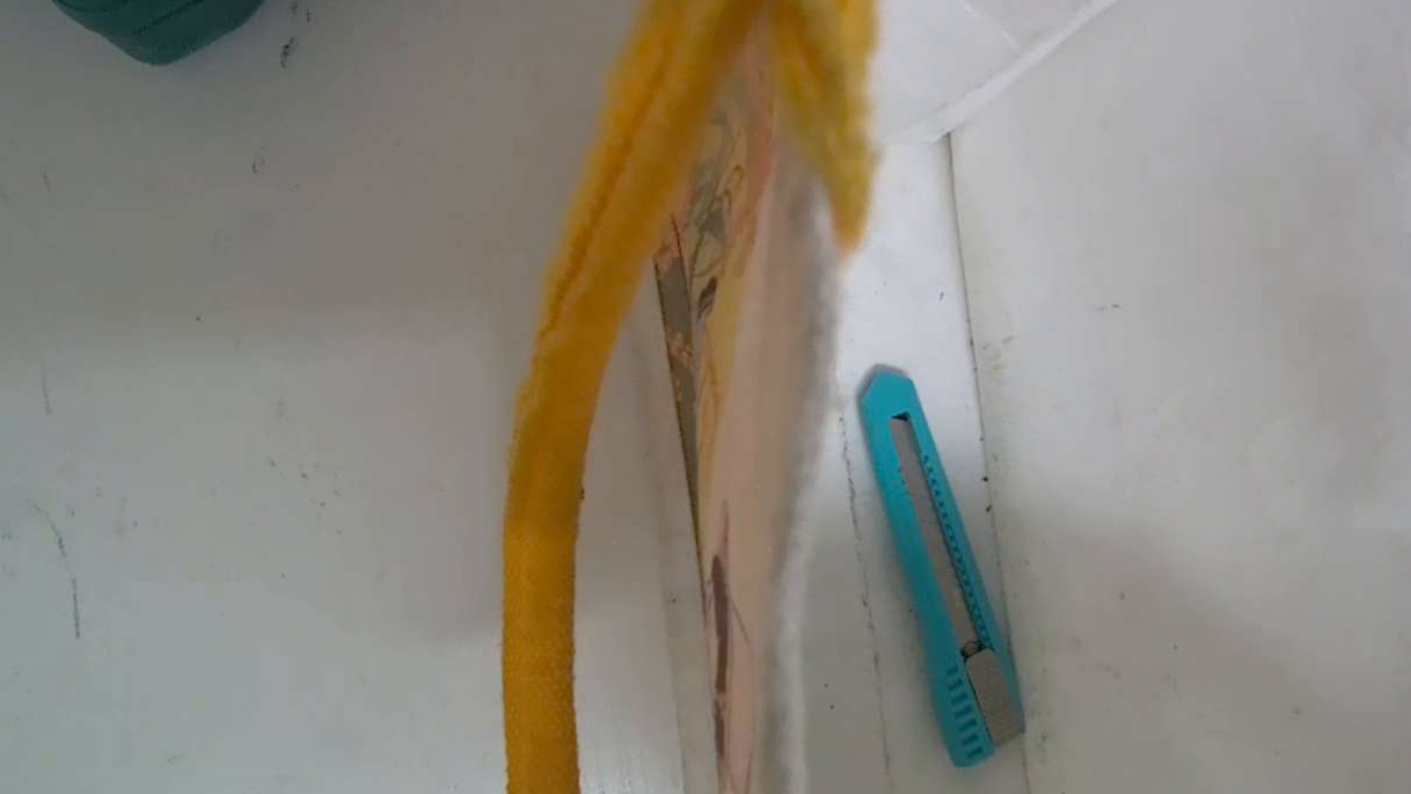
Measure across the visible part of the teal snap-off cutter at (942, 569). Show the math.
Real span ≈ 14.3 cm
Edges: (890, 369), (991, 752)
Span in pixels = √((991 - 890)² + (752 - 369)²) = 396 px
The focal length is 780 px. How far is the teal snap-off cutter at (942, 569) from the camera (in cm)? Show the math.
Distance = focal length · real span / span in pixels = 780 · 14.3 / 396 = 28.2 cm
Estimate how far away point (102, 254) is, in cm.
22.9
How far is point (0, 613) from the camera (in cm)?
21.8
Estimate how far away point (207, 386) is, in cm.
23.5
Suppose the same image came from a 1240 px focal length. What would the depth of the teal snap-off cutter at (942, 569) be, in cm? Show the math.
Distance = focal length · real span / span in pixels = 1240 · 14.3 / 396 = 44.8 cm
